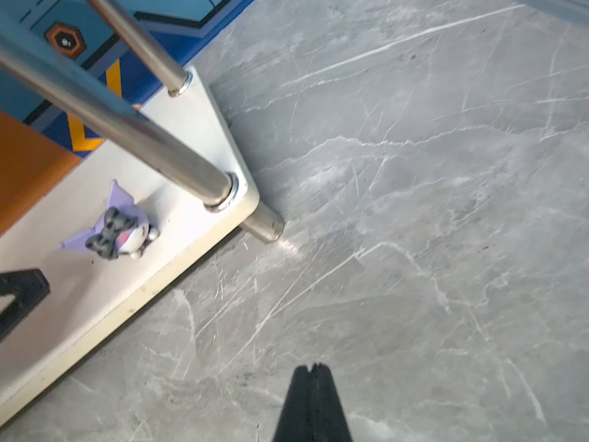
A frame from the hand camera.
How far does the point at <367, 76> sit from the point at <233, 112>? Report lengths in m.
About 0.163 m, straight-line.
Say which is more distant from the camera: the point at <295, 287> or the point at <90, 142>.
The point at <90, 142> is further away.
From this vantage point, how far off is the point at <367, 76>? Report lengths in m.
Somewhere near 0.304 m.
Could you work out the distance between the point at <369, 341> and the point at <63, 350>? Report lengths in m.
0.220 m or so.
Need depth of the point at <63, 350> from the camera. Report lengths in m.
That's 0.257 m.
